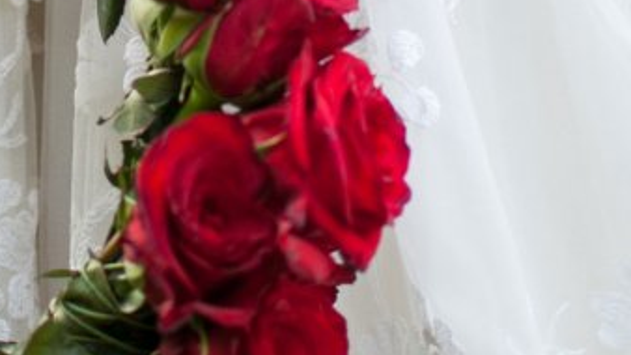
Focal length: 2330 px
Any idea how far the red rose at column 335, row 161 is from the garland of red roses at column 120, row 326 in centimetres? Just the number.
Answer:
13.4
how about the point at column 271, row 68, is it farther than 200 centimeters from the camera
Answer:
Nope.
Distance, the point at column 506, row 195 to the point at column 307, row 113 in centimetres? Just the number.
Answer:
19.0
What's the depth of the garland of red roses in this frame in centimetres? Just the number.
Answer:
99.6
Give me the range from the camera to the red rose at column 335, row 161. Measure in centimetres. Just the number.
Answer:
91.9
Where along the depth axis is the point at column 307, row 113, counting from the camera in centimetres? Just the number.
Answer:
92.6
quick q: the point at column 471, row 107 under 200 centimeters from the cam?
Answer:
Yep.
